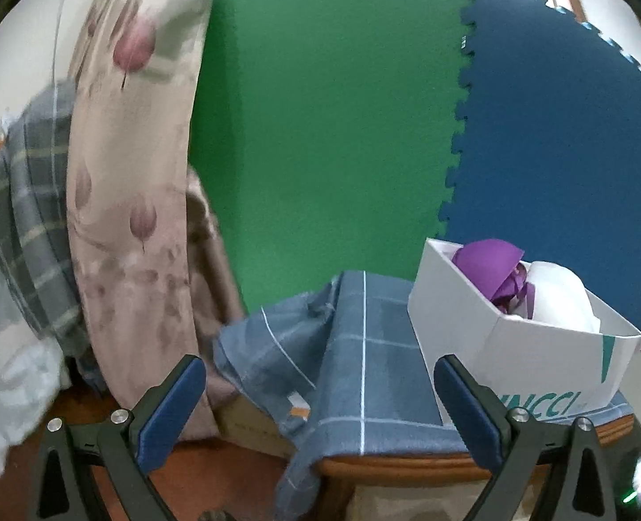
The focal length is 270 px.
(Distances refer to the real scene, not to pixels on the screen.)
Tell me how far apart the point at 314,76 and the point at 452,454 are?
0.645m

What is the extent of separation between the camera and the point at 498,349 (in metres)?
0.156

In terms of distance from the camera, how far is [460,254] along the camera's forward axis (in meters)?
0.328

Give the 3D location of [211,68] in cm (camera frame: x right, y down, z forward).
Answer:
(-26.8, -48.1, 51.5)

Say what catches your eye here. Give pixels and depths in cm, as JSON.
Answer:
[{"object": "blue checked cloth", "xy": [366, 354], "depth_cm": 28.0}, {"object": "purple underwear", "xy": [491, 267], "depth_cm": 26.2}, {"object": "white shoe box", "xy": [521, 354], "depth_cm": 15.4}, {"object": "floral curtain", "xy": [131, 197], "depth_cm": 41.9}]

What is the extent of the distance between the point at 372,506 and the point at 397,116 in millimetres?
678

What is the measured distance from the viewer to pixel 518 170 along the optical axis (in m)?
0.443

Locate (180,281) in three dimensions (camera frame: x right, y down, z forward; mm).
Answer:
(-273, 38, 484)

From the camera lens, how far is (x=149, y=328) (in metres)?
0.454

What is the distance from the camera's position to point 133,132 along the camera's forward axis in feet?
1.260

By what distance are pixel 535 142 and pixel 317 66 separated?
488 mm

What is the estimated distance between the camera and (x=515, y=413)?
0.059 m

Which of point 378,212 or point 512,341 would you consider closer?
point 512,341

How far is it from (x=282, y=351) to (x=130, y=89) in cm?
57.9

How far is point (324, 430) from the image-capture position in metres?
0.184

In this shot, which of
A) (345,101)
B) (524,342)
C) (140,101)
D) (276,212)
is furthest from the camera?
(276,212)

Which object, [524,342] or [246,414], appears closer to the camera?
[524,342]

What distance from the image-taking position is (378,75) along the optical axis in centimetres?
45.3
